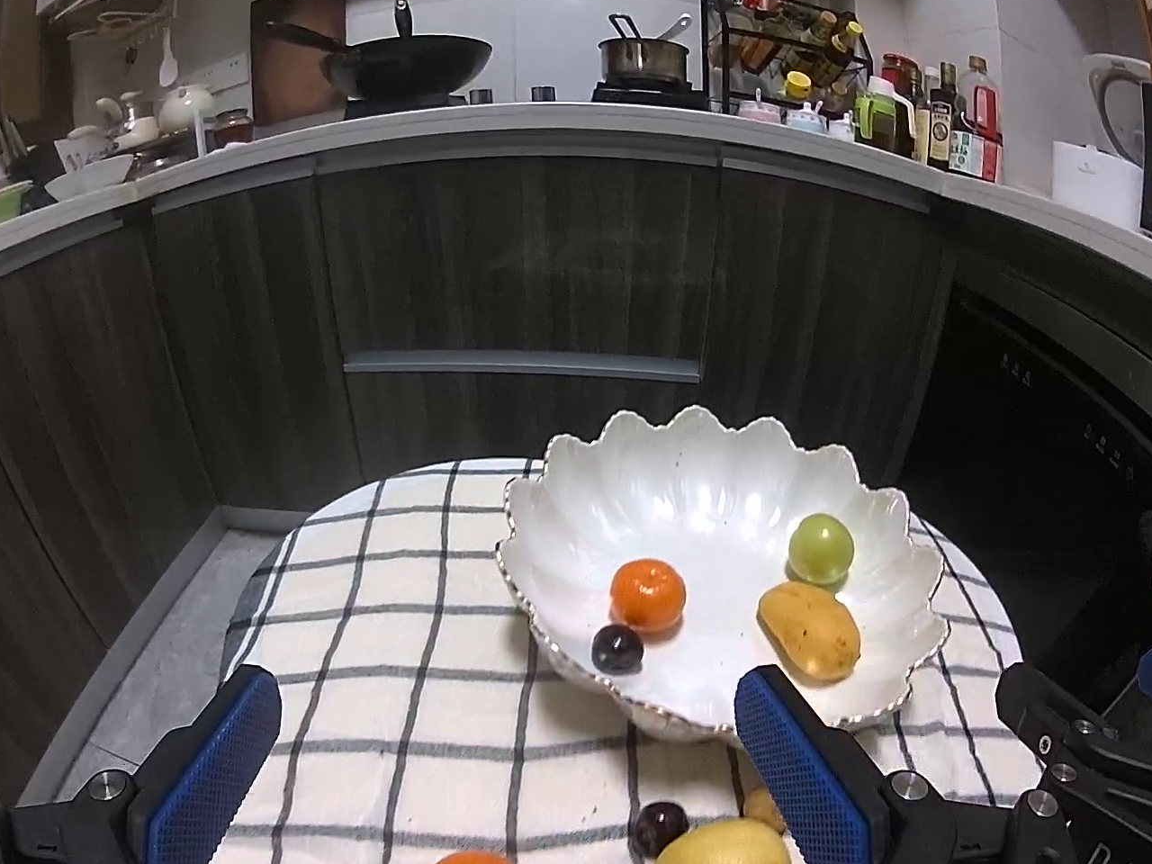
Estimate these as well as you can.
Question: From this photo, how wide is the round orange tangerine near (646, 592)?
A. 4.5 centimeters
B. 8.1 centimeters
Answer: A.

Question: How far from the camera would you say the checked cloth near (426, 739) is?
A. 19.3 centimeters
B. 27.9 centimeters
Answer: B.

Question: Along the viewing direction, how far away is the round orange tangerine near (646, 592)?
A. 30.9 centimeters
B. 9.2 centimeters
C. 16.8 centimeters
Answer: A.

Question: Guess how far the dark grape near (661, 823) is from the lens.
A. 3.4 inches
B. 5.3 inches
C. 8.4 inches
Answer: C.

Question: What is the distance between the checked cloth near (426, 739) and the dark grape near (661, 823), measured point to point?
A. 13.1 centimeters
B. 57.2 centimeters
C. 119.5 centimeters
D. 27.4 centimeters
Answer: A.

